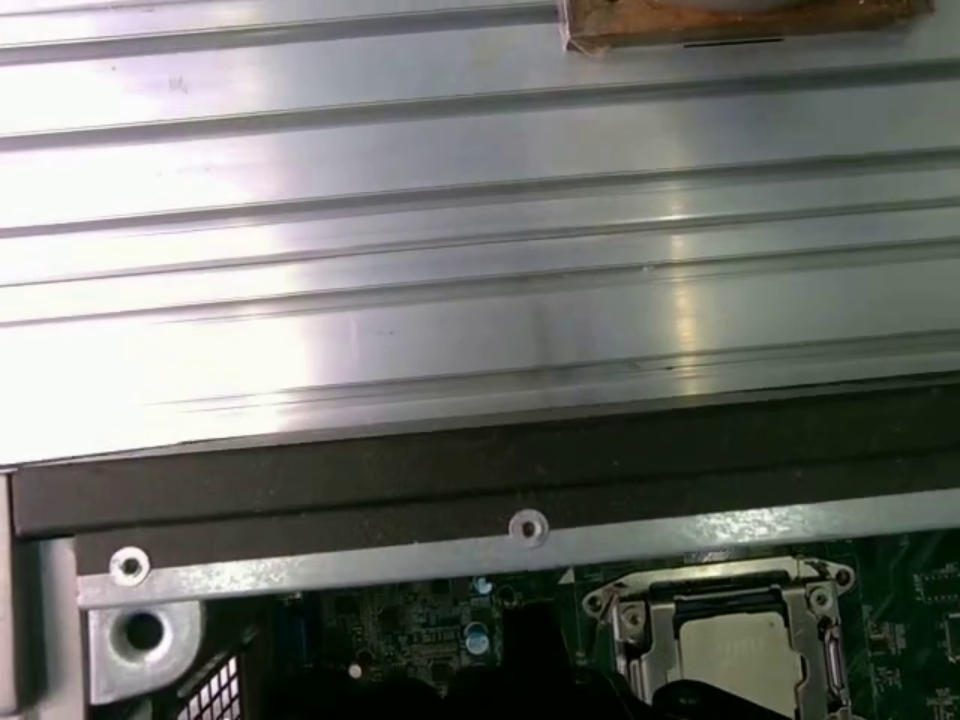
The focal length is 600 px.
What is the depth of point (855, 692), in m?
0.218
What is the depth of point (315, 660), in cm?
21.2
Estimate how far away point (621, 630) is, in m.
0.214
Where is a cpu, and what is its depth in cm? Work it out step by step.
Position in the image: (735, 650)
Edge pixels: (681, 626), (802, 671)
Size in pixels = √((802 − 681)² + (671 − 626)²) = 129 px
Actual size ≈ 4.7 cm
Distance = focal length × actual size / size in pixels = 600 × 4.7 / 129 = 21.9 cm
